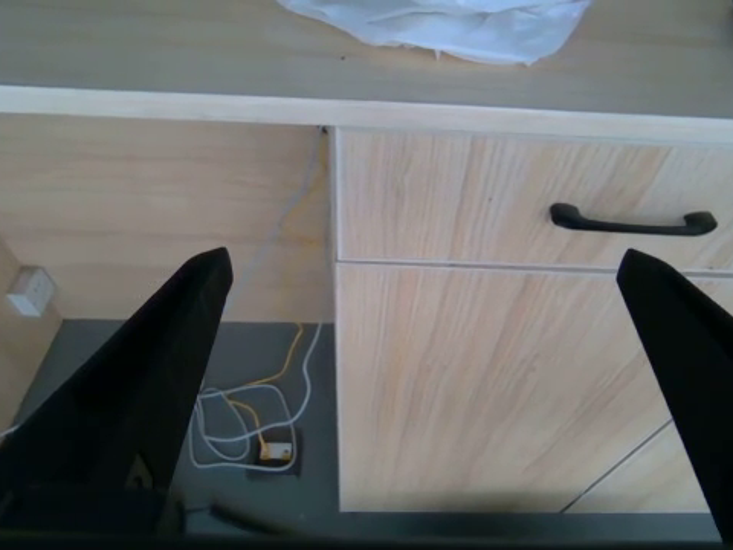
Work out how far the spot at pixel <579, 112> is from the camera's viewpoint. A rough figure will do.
approx. 30 centimetres
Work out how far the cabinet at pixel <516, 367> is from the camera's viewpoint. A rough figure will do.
approx. 54 centimetres
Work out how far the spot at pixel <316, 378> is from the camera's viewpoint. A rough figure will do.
approx. 117 centimetres
